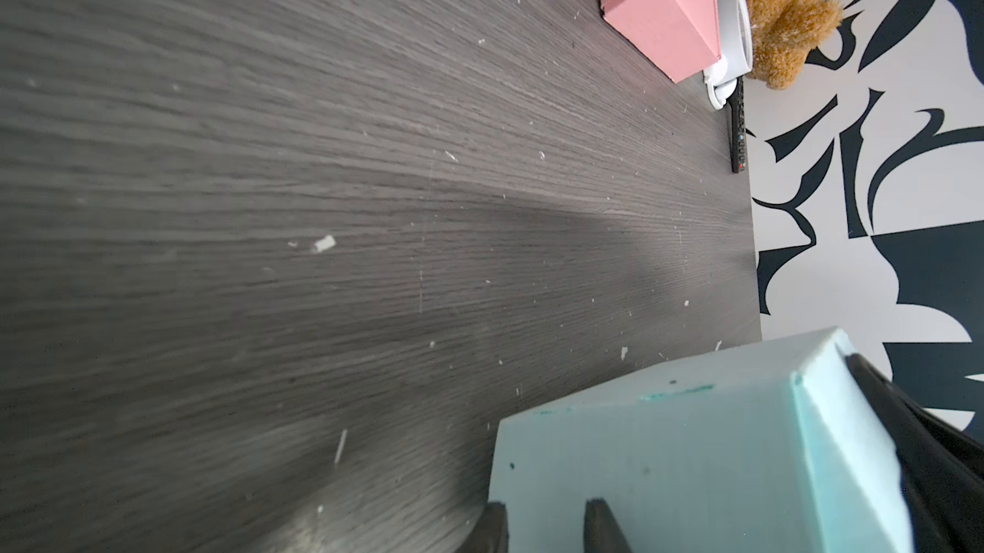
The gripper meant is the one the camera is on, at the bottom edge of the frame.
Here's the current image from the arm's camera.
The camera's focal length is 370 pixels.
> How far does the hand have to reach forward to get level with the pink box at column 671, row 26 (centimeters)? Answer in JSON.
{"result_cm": 27.0}
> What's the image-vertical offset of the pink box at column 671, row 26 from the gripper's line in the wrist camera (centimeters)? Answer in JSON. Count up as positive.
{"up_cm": 14.3}
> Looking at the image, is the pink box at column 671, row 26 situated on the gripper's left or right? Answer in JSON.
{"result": "right"}
